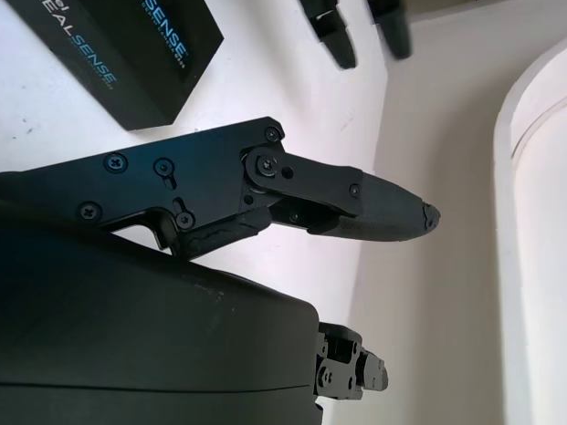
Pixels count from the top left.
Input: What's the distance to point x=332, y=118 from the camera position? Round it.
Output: 55cm
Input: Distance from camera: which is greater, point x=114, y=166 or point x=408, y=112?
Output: point x=408, y=112
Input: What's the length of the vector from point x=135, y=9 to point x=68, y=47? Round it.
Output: 4cm
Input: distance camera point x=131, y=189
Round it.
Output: 7cm
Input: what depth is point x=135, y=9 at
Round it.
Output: 19cm
